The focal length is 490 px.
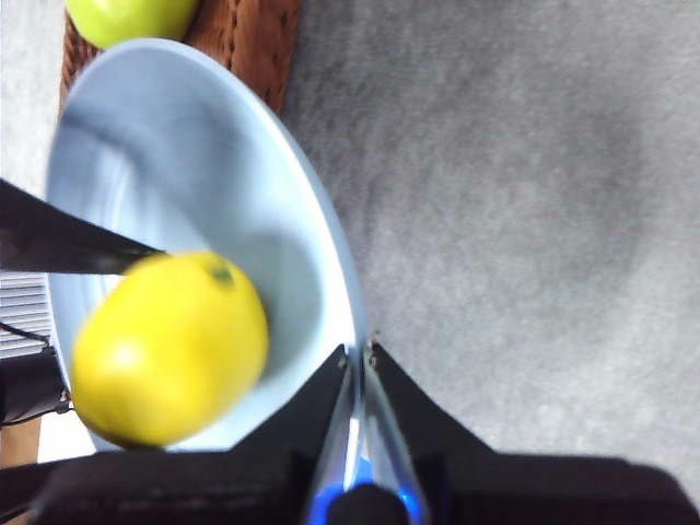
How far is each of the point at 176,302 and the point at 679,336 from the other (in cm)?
18.9

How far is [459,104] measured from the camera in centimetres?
24.3

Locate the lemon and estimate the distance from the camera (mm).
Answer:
(171, 345), 158 mm

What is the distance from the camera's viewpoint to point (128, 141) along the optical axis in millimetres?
202

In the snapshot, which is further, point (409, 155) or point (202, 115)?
point (409, 155)

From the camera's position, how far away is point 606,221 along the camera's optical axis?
20.7 centimetres

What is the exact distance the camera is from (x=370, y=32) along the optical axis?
27.3cm

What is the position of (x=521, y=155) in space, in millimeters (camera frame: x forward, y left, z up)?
(227, -74, 48)

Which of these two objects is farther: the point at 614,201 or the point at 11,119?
the point at 11,119

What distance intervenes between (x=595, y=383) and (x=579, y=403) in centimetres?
1.2

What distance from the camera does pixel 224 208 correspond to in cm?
18.9

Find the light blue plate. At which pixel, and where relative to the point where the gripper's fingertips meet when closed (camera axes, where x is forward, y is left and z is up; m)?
[186,141], offset (0.065, 0.066, 0.075)

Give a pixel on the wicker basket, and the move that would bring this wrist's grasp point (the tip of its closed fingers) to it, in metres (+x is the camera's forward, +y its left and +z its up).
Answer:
[258, 43], offset (0.132, 0.053, 0.142)

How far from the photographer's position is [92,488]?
5.3 centimetres

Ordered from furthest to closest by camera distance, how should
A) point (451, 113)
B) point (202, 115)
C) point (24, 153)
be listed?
point (24, 153), point (451, 113), point (202, 115)

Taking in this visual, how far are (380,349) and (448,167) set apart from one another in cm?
14.7

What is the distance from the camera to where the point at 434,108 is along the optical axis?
0.825 feet

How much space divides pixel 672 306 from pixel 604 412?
53 mm

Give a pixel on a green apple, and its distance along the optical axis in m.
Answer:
(130, 16), 0.300 m

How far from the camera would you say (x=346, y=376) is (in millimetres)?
111

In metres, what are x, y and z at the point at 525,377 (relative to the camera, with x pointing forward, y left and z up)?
(0.231, -0.078, -0.055)
